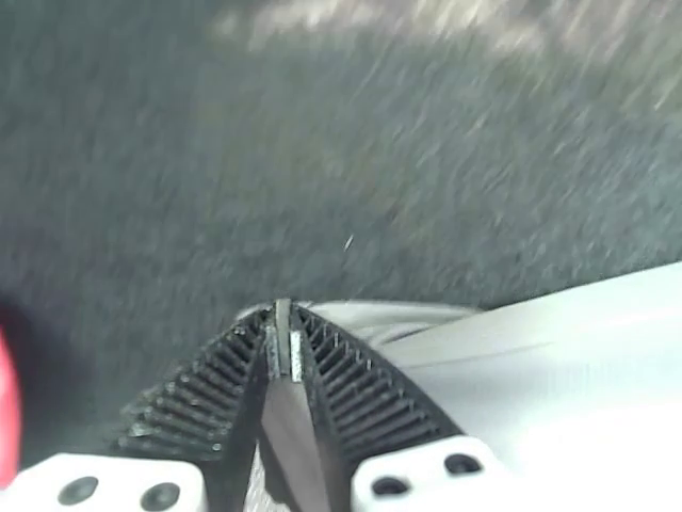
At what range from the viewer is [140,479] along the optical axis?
0.234 feet

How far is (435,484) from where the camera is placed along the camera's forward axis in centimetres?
7.3

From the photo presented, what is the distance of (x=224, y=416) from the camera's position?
0.297 ft

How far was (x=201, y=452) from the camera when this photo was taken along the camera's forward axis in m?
0.083

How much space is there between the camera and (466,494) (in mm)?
71

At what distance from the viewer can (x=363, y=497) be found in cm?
7.1
